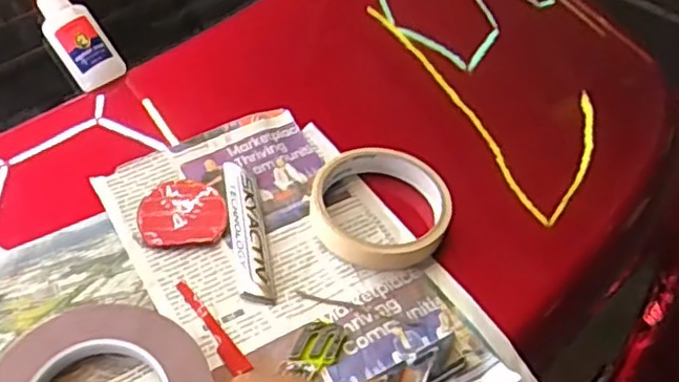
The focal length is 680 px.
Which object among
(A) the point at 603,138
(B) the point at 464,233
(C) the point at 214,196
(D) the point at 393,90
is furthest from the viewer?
(D) the point at 393,90

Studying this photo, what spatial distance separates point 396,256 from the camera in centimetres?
42.5

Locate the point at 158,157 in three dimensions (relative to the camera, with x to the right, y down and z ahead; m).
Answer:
(-0.127, -0.023, 0.465)

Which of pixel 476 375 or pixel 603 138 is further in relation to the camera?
pixel 603 138

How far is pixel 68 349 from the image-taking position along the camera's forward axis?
36.0cm

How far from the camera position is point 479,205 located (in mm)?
1446

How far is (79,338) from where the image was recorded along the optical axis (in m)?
0.366

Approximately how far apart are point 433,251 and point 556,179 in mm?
896

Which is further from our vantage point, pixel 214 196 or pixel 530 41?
pixel 530 41

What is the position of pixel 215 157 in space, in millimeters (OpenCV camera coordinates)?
(-88, -23, 471)

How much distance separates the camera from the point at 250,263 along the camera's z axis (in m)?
0.416

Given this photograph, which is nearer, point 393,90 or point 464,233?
point 464,233

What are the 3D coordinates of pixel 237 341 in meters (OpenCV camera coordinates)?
(-0.059, 0.087, 0.386)

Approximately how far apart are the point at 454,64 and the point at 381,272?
1161mm

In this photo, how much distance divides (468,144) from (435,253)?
0.987 meters

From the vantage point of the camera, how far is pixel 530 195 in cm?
133.7

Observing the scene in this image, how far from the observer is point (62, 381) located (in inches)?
14.23

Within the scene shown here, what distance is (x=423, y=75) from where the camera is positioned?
5.227ft

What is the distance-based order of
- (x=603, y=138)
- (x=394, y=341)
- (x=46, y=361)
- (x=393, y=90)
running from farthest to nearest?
(x=393, y=90) → (x=603, y=138) → (x=394, y=341) → (x=46, y=361)

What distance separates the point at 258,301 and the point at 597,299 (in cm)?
43.2

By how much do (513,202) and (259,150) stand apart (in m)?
0.981

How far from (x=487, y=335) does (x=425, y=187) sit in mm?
110

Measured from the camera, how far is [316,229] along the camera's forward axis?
0.441 meters
